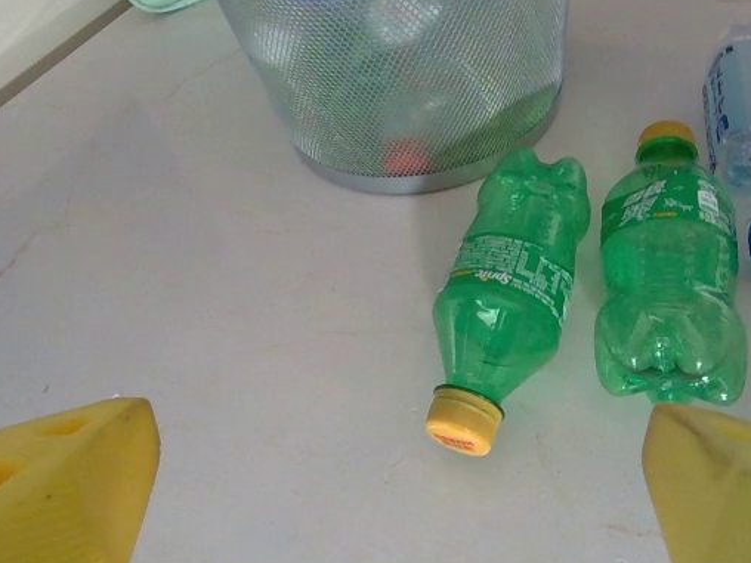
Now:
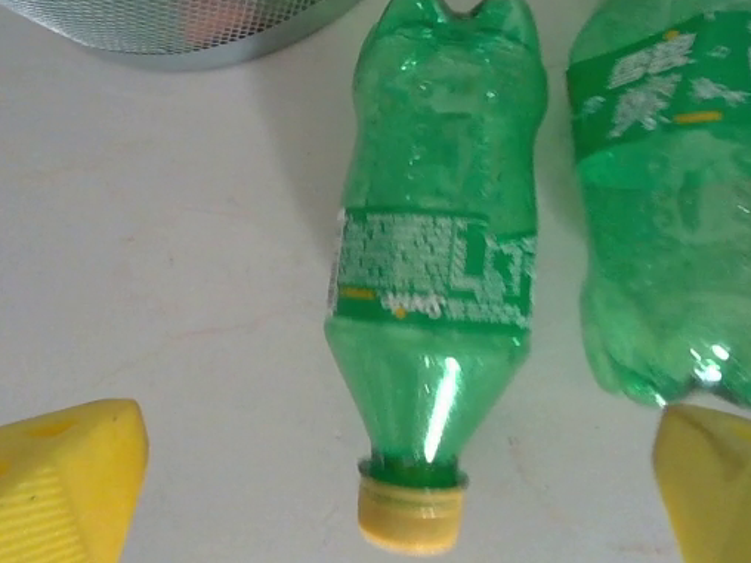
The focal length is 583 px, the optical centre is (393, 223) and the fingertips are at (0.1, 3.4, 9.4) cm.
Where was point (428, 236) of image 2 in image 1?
[508, 246]
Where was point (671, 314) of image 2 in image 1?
[648, 317]
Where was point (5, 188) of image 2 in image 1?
[244, 235]
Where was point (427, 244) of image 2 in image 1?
[507, 250]
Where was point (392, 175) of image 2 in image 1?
[493, 219]
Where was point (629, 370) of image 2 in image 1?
[619, 360]
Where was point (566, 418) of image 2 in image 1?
[580, 430]
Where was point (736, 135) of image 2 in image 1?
[686, 225]
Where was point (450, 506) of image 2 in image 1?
[491, 414]
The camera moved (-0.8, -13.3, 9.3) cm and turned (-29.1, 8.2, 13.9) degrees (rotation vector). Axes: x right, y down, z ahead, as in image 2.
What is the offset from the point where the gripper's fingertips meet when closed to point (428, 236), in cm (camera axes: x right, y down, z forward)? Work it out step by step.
In image 1: (508, 246)
Lens distortion: small
With the camera's turn undone = (508, 246) rotated by (29.1, -8.2, -13.9) degrees = (394, -89)
Shift in y = -89 − 236 = -325 px
Pixels from centre = -89 − 223 = -312 px
Depth = (focal length × move down − pixels from centre × move ahead) / shift = (583 × (-13.3) − (-312) × 9.3) / (-325) = (-7753.9 − (-2901.6)) / (-325) = -4852.3 / (-325) = 14.9 cm
Right of the camera = (x − centre x) × depth / focal length = (428 − 393) × 14.9 / 583 = 0.9 cm
Down from the camera = (y − centre y) × depth / focal length = (236 − 223) × 14.9 / 583 = 0.3 cm
Offset = (right, down, depth) − fingertips = (0.9, 0.3, 14.9) − (0.1, 3.4, 9.4) = (0.8, -3.1, 5.5) cm
Would closing now pinch that exact spot? no
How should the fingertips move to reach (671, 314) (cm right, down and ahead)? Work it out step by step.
In image 1: (648, 317)
Lens distortion: small
With the camera's turn undone = (648, 317) rotated by (29.1, -8.2, -13.9) degrees = (546, -41)
Shift in y = -41 − 314 = -355 px
Pixels from centre = -41 − 223 = -264 px
Depth = (focal length × move down − pixels from centre × move ahead) / shift = (583 × (-13.3) − (-264) × 9.3) / (-355) = (-7753.9 − (-2455.2)) / (-355) = -5298.7 / (-355) = 14.9 cm
Right of the camera = (x − centre x) × depth / focal length = (671 − 393) × 14.9 / 583 = 7.1 cm
Down from the camera = (y − centre y) × depth / focal length = (314 − 223) × 14.9 / 583 = 2.3 cm
Offset = (right, down, depth) − fingertips = (7.1, 2.3, 14.9) − (0.1, 3.4, 9.4) = (7.0, -1.1, 5.5) cm
Would closing now pinch that exact spot? no
